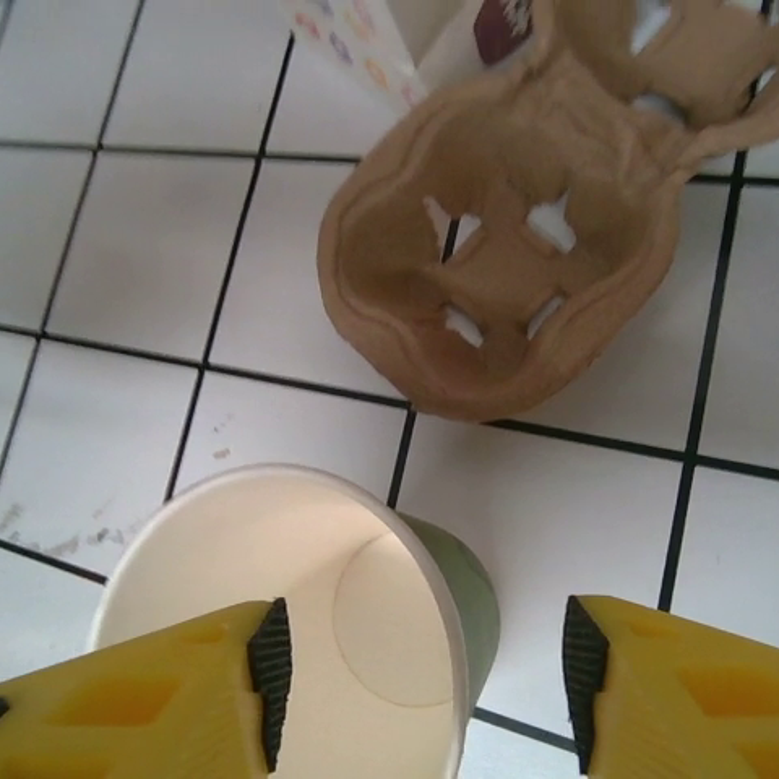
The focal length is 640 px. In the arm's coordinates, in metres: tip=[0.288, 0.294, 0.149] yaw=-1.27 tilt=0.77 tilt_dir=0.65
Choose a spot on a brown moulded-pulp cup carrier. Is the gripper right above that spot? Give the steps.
Brown moulded-pulp cup carrier: at (542, 244)
Where the gripper would land: (475, 614)
Gap right in the picture ~ 0.007 m
Gap up in the picture ~ 0.124 m
Picture right, in the arm's axes = (cos(yaw), sin(yaw)) = (cos(-1.27), sin(-1.27)) = (0.296, -0.955)
Picture up, in the arm's axes = (-sin(yaw), cos(yaw)) = (0.955, 0.296)
Move = gap right * picture right + gap up * picture up = 0.007 * (0.296, -0.955) + 0.124 * (0.955, 0.296) = (0.120, 0.030) m
Target = tip + move = (0.288, 0.294) + (0.120, 0.030) = (0.408, 0.324) m
Length of the move = sqrt(0.120**2 + 0.030**2) = 0.124 m
Lined up (within 0.02 m)? 0.124 >= 0.02, so no
